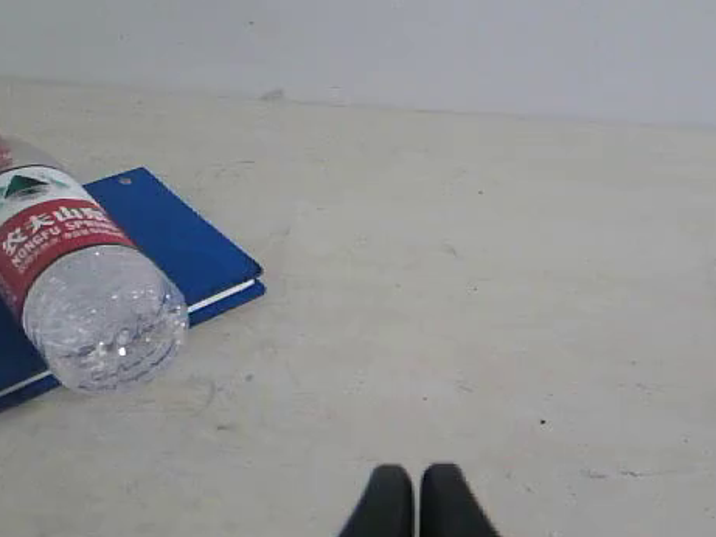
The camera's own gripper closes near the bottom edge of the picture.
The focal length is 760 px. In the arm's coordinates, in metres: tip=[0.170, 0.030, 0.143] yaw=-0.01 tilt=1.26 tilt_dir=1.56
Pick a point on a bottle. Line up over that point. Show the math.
Bottle: at (69, 263)
Where the gripper would land: below the picture
Error right in the picture ≈ -0.146 m
Error up in the picture ≈ 0.192 m
Picture right, in the arm's axes = (cos(yaw), sin(yaw)) = (cos(-0.01), sin(-0.01)) = (1.000, -0.010)
Picture up, in the arm's axes = (-sin(yaw), cos(yaw)) = (0.010, 1.000)
Move = error right × picture right + error up × picture up = -0.146 × (1.000, -0.010) + 0.192 × (0.010, 1.000) = (-0.144, 0.193) m
New position = tip + move = (0.170, 0.030) + (-0.144, 0.193) = (0.026, 0.223) m
Length of the move = √((-0.144)² + 0.193²) = 0.241 m
Lined up before the move (within 0.02 m)? 0.241 ≥ 0.02, so no
